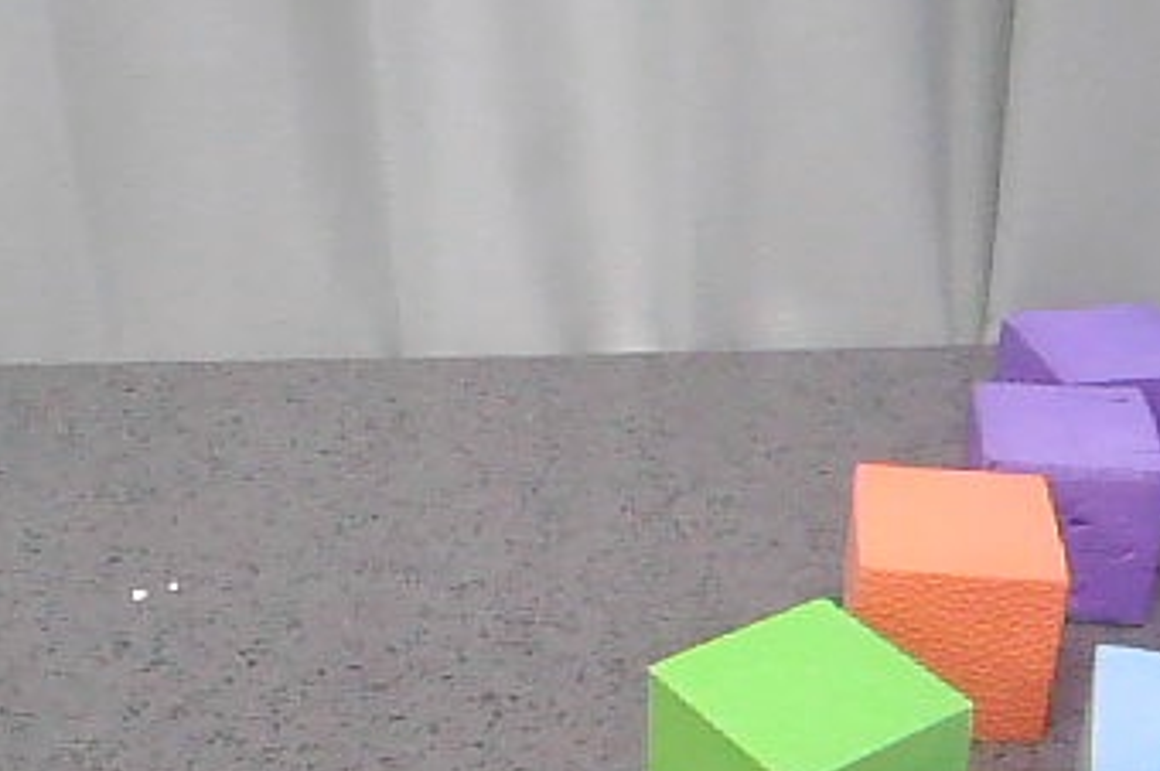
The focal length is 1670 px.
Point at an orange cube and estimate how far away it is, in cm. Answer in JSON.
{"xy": [957, 554], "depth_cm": 48.5}
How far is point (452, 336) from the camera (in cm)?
73.6
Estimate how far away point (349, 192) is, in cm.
69.8
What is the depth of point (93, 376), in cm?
71.4
